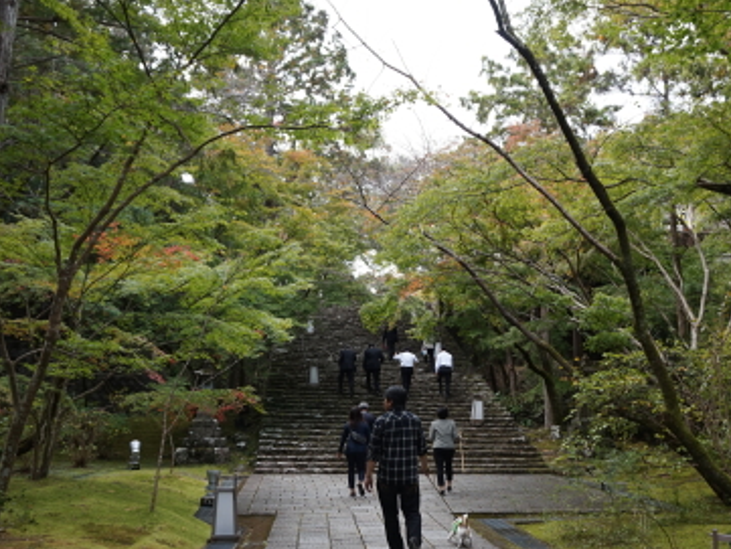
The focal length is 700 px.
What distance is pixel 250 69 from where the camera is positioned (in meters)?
25.2

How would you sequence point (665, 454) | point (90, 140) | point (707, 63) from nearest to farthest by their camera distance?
point (90, 140) < point (665, 454) < point (707, 63)

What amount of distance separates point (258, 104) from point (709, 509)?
8123 mm

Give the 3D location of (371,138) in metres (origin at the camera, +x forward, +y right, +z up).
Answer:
(6.99, 0.07, 1.33)

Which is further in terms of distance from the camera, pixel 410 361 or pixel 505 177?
pixel 410 361

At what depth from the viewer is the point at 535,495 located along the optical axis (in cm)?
1190

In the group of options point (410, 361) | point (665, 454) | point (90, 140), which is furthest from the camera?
point (410, 361)

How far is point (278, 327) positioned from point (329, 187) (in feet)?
35.9

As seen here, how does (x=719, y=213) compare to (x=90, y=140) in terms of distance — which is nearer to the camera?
(x=90, y=140)

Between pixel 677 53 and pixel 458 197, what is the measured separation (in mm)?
4874

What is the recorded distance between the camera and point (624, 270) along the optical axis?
5673mm

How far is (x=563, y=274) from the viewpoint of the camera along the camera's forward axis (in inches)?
593

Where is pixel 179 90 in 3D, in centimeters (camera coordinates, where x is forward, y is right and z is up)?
(468, -121, 120)

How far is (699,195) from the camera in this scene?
8670 millimetres

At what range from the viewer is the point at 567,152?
31.8ft

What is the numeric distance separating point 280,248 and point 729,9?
7.77 m

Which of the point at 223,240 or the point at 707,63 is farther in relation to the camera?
the point at 223,240

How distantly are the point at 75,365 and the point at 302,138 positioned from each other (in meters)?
5.14

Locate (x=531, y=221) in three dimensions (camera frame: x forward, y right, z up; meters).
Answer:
(12.23, 2.91, 0.91)

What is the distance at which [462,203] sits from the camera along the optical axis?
10.9m

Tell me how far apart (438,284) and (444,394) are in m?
7.57

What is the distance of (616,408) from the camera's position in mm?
7612

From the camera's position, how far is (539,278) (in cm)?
1222
